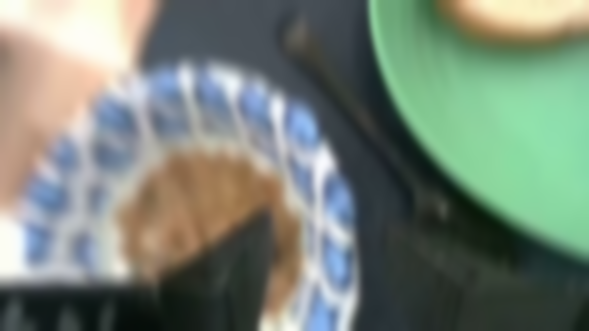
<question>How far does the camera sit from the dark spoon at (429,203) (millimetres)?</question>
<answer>153</answer>
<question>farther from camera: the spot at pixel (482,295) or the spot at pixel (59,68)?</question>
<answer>spot at pixel (59,68)</answer>
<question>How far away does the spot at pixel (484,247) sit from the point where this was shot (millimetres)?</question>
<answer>149</answer>
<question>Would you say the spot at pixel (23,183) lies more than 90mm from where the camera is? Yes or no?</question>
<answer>Yes.</answer>
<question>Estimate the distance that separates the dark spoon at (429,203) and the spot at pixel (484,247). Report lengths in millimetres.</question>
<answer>34</answer>
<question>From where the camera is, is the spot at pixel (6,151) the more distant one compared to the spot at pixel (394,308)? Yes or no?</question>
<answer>Yes.</answer>
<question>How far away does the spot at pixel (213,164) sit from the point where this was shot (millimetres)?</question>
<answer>170</answer>
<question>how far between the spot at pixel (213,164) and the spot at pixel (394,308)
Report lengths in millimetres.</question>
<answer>126</answer>
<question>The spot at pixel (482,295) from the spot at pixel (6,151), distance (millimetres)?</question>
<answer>309</answer>
